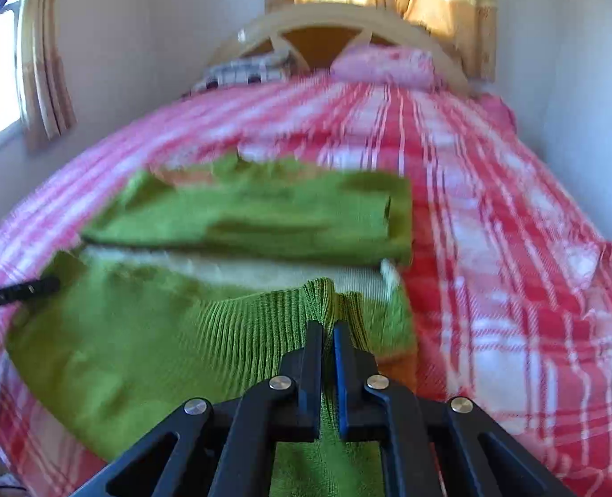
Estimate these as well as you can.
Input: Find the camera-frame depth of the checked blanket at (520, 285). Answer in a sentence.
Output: I'd say 0.184 m.
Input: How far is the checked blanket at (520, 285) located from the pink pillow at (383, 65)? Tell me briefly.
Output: Roughly 1.287 m.
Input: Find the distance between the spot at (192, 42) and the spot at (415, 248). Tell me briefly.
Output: About 2.296 m apart.
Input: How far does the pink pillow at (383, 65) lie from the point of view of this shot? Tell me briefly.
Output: Looks like 1.069 m.
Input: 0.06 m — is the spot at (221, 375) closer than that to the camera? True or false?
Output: false
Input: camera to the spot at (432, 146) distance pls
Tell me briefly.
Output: Roughly 0.427 m.
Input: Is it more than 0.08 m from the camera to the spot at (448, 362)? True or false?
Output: true
